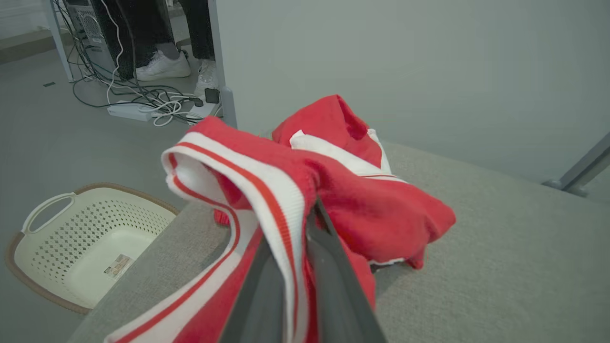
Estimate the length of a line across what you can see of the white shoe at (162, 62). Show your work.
Physical size ≈ 13.7 cm
Edge pixels: (161, 51), (164, 78)
Size in the image = sqrt((164 - 161)^2 + (78 - 51)^2) = 27 px
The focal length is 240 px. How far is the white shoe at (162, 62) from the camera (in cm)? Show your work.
Depth = focal length * physical size / size in the image = 240 * 13.7 / 27 = 121.8 cm
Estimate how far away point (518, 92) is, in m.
0.472
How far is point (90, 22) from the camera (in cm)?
93.6
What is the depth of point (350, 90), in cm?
60.1
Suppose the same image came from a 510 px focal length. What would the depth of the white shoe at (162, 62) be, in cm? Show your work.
Depth = focal length * physical size / size in the image = 510 * 13.7 / 27 = 258.8 cm
